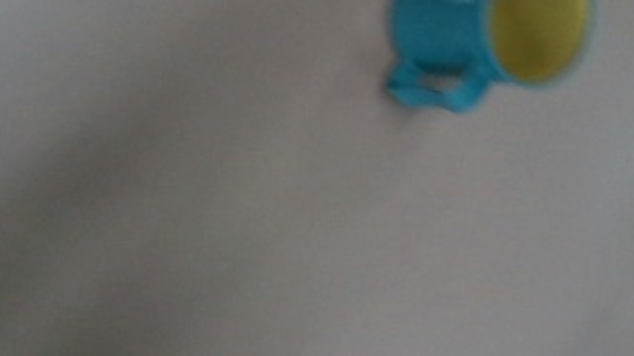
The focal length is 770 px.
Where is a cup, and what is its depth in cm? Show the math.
Location: (447, 28)
Endpoints: (394, 47), (592, 6)
Apparent size = sqrt((592 - 394)^2 + (47 - 6)^2) = 202 px
Real size ≈ 11.6 cm
Depth = focal length * real size / apparent size = 770 * 11.6 / 202 = 44.2 cm
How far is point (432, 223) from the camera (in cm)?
52.9
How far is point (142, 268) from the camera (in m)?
0.443
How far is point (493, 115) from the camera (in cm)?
53.3
